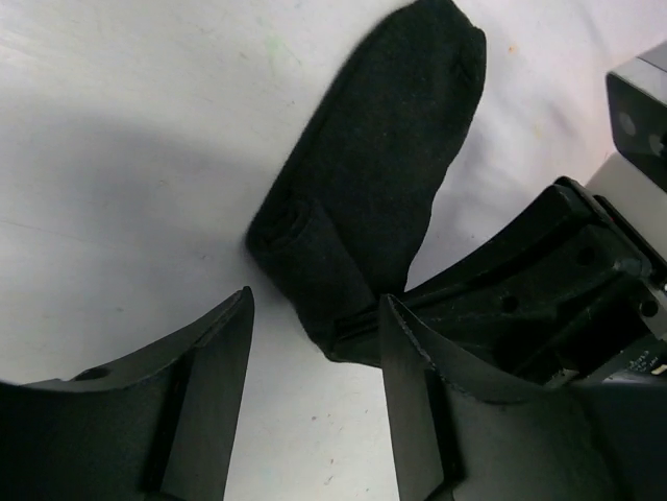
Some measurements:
### Estimate the distance between the camera and the point at (430, 453).
A) 3.3 cm
B) 15.7 cm
C) 7.2 cm
C

### Estimate the distance between the camera and the point at (231, 245).
A) 27.2 cm
B) 17.0 cm
B

### Estimate the distance between the camera and the point at (584, 31).
A) 81.9 cm
B) 18.5 cm
C) 49.8 cm
D) 30.3 cm
D

### Estimate the distance between the camera and the point at (634, 164).
A) 16.6 cm
B) 36.3 cm
C) 7.6 cm
A

### Estimate the distance between the camera and the point at (583, 102).
A) 7.1 cm
B) 3.3 cm
C) 33.4 cm
D) 15.4 cm
C

### Estimate the distance between the camera and the point at (243, 102).
A) 60.4 cm
B) 30.7 cm
C) 15.6 cm
C

### What's the z-distance of the point at (607, 34) from the camera?
A) 32.8 cm
B) 15.5 cm
A

